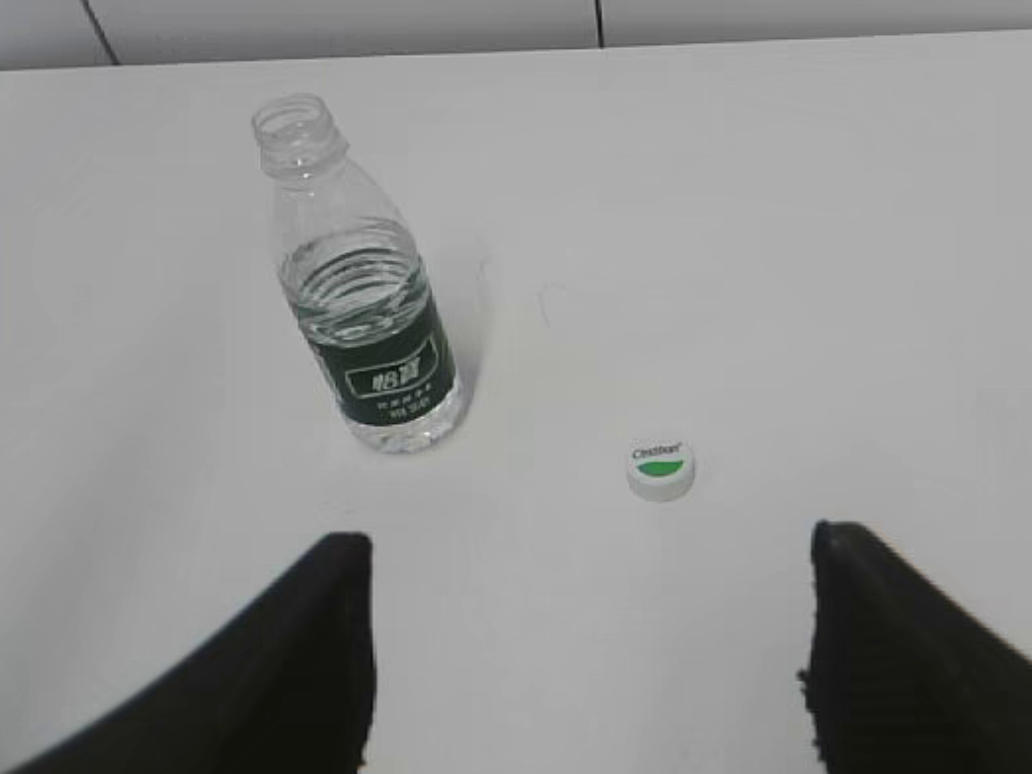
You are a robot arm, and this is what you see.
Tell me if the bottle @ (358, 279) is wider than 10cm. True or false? false
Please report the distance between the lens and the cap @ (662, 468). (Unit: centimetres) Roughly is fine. roughly 43cm
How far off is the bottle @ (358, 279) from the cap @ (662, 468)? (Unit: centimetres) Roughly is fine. roughly 15cm
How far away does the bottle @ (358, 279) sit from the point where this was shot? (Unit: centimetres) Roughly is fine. roughly 39cm
